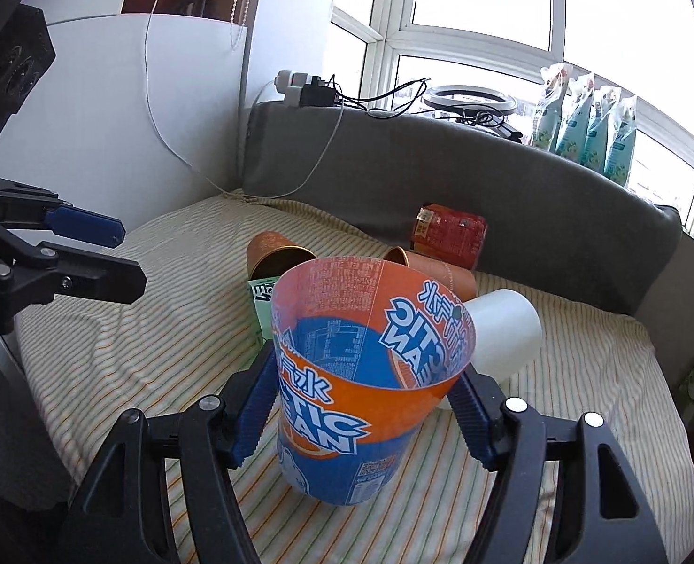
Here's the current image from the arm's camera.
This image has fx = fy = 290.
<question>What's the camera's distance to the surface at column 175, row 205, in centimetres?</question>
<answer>49.3 centimetres</answer>
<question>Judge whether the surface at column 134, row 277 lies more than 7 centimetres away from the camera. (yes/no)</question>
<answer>yes</answer>
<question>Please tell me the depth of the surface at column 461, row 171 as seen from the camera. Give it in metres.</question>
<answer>0.381 metres</answer>
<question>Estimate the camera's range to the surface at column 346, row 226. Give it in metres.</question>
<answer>0.477 metres</answer>
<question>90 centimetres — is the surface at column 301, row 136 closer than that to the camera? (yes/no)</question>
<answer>yes</answer>
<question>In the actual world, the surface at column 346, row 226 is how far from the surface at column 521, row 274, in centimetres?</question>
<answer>29.8 centimetres</answer>
